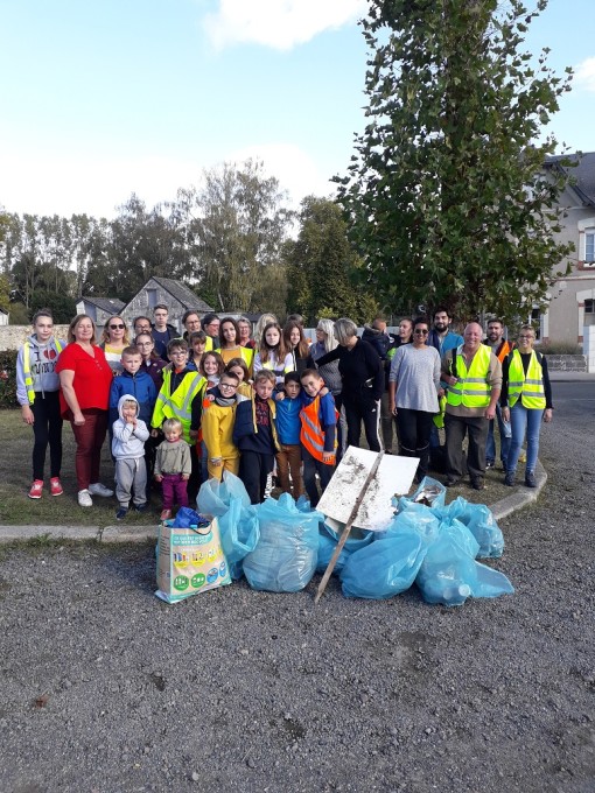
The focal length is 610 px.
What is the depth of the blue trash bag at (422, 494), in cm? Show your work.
Edge pixels: (398, 501), (445, 500)
Actual size ≈ 37.3 cm
Size in pixels = √((445 − 398)² + (501 − 500)²) = 47 px
Distance = focal length × actual size ÷ size in pixels = 610 × 37.3 ÷ 47 = 484.1 cm
